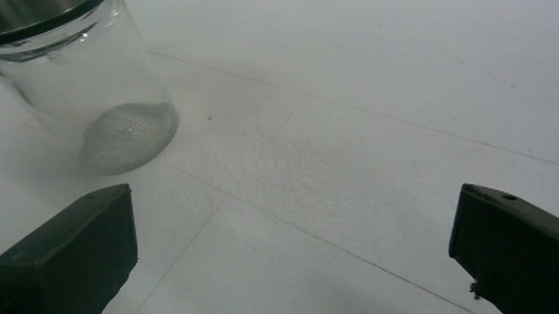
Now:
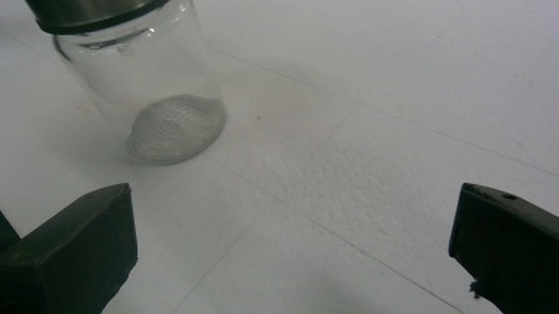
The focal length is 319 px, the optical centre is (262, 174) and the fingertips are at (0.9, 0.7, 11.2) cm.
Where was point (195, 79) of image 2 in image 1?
[141, 85]
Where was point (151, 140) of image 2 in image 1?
[103, 150]
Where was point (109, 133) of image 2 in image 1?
[57, 147]
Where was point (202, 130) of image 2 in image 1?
[154, 135]
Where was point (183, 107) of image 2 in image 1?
[133, 114]
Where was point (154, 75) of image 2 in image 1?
[94, 82]
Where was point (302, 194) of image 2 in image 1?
[255, 188]
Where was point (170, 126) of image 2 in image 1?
[121, 134]
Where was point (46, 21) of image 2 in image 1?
out of view
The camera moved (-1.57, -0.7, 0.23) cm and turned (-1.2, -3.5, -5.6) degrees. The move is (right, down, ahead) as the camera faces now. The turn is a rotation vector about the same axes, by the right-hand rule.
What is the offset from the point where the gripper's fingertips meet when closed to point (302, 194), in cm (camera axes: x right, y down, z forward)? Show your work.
Match in image 1: (255, 188)
Lens distortion: small
With the camera's turn undone = (255, 188) rotated by (1.2, 3.5, 5.6) degrees = (273, 182)
Parallax in x = 273 - 302 = -29 px
Pixels from centre = 273 - 262 = 11 px
Depth = (focal length × move right - pixels from centre × move ahead) / parallax = (319 × (-1.57) - 11 × 0.23) / (-29) = (-500.83 - 2.53) / (-29) = -503.36 / (-29) = 17.4 cm
Right of the camera = (x - centre x) × depth / focal length = (302 - 262) × 17.4 / 319 = 2.2 cm
Down from the camera = (y - centre y) × depth / focal length = (194 - 174) × 17.4 / 319 = 1.1 cm
Offset = (right, down, depth) - fingertips = (2.2, 1.1, 17.4) - (0.9, 0.7, 11.2) = (1.3, 0.4, 6.2) cm
If I closed now, would that point be between the fingertips? no
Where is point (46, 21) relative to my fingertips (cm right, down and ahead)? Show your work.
Match in image 1: out of view, so can't triangulate
Estimated depth ≈ 13.6 cm
Right of the camera = (x - centre x) × depth / focal length = (46 - 262) × 13.6 / 319 = -9.2 cm
Down from the camera = (y - centre y) × depth / focal length = (21 - 174) × 13.6 / 319 = -6.5 cm
Offset = (right, down, depth) - fingertips = (-9.2, -6.5, 13.6) - (0.9, 0.7, 11.2) = (-10.1, -7.2, 2.4) cm
If I closed now, would that point be between the fingertips? no
